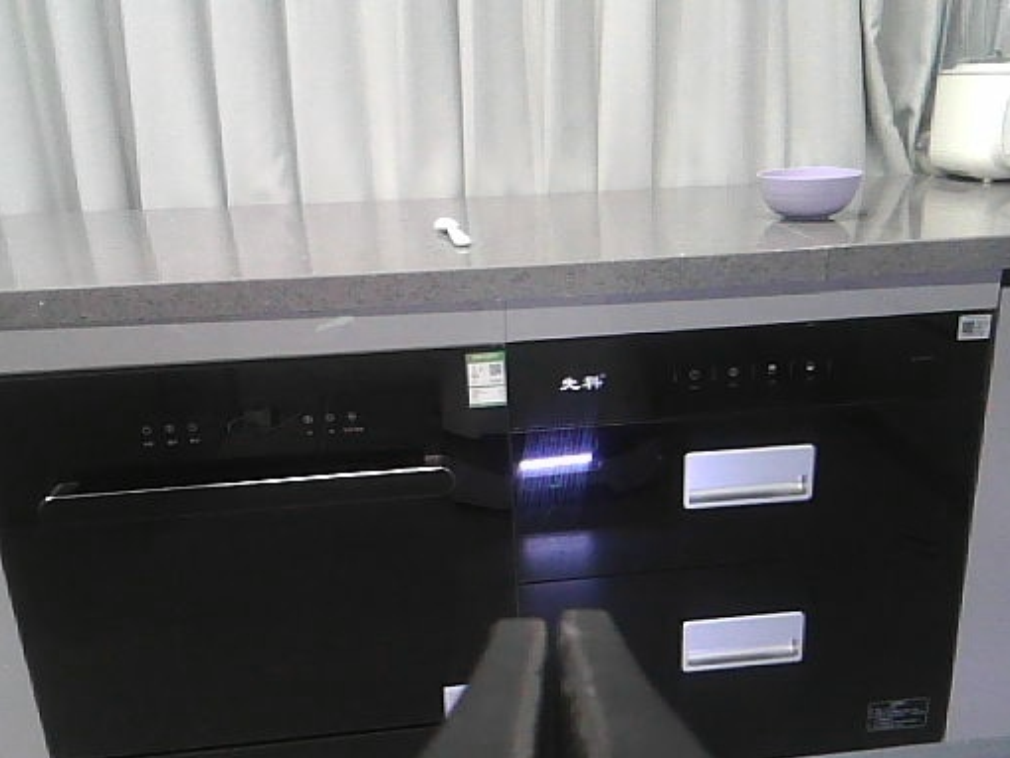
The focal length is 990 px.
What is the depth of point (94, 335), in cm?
105.7
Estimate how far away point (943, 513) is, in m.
1.267
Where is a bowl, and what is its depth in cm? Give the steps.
Location: (807, 192)
Opposite edges: (763, 192), (854, 192)
Size in pixels = 854 - 763 = 91 px
Actual size ≈ 11.2 cm
Distance from the camera = focal length × actual size / size in pixels = 990 × 11.2 / 91 = 121.8 cm
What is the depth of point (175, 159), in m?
1.609
